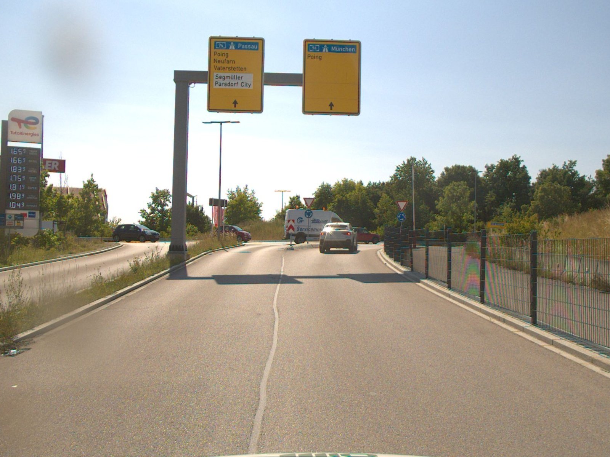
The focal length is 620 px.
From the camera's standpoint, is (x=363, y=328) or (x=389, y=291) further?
(x=389, y=291)

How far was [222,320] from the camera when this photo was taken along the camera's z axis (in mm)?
10184

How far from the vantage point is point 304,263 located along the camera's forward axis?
78.6ft

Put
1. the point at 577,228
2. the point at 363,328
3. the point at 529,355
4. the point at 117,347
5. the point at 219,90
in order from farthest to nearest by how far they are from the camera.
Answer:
the point at 577,228 > the point at 219,90 > the point at 363,328 > the point at 117,347 > the point at 529,355

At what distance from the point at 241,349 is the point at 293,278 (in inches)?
392

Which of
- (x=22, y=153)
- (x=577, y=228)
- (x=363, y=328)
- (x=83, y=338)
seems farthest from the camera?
(x=577, y=228)

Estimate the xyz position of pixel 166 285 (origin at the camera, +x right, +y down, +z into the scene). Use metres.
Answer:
(-3.61, 1.41, 15.91)

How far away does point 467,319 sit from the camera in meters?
10.1

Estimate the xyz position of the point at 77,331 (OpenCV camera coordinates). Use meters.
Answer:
(-3.47, 1.50, 9.35)

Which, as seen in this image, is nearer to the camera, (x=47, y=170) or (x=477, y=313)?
(x=477, y=313)

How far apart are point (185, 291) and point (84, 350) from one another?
6816mm

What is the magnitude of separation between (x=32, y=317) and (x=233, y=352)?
3.87 metres

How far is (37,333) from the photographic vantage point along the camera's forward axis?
8880 millimetres

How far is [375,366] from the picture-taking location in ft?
22.4

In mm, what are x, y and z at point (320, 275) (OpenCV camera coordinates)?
(486, 1355, 18837)

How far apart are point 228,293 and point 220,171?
28424mm

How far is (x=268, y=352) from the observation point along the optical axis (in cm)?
760

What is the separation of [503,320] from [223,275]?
10.6 m

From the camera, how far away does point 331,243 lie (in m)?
32.6

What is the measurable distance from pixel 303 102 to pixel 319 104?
664 mm

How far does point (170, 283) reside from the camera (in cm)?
1654

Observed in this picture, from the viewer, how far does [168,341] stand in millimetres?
8374

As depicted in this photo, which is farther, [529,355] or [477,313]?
[477,313]
